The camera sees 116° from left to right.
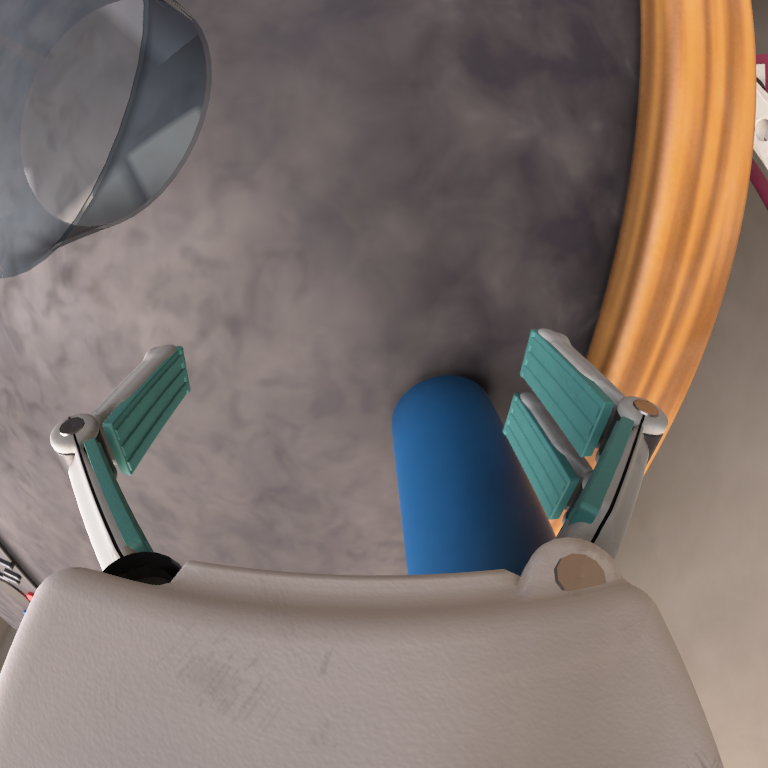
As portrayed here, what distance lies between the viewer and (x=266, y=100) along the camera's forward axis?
0.138m

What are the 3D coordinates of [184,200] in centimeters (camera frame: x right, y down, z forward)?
(-10.2, -9.3, 15.9)

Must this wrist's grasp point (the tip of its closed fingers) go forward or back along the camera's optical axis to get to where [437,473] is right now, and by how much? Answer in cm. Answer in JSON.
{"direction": "forward", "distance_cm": 2.4}

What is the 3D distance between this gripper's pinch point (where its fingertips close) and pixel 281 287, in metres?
0.085

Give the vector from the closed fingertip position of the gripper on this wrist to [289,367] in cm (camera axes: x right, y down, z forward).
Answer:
(-4.3, -0.6, 8.1)

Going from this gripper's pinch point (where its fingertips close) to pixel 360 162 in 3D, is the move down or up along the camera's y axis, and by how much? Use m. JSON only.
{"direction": "up", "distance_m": 0.101}

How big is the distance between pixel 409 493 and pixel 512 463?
0.154 ft

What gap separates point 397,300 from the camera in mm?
195

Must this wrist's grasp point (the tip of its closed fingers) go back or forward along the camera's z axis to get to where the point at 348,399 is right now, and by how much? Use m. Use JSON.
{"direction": "forward", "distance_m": 0.094}

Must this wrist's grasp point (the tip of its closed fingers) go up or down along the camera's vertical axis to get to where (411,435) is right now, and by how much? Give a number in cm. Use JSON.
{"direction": "down", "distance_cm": 2.9}

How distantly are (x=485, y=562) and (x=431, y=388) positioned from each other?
110mm

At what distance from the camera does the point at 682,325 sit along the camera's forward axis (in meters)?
0.170

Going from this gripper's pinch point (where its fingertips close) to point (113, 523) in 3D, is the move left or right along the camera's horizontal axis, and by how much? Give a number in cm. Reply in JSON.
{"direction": "left", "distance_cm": 3.9}

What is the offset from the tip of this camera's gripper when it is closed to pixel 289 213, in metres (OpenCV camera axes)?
(-0.035, -0.080, 0.038)

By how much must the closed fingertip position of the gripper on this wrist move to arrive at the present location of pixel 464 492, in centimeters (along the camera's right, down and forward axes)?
(4.2, 4.5, 0.9)

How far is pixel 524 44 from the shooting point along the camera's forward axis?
0.125 metres

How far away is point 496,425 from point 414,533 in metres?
0.070

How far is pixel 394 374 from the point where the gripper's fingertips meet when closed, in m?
0.089

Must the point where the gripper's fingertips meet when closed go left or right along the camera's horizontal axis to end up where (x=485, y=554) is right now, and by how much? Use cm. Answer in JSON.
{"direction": "right", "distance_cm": 4.4}

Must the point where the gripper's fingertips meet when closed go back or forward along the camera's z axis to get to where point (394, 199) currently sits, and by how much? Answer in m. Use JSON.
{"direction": "forward", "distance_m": 0.038}
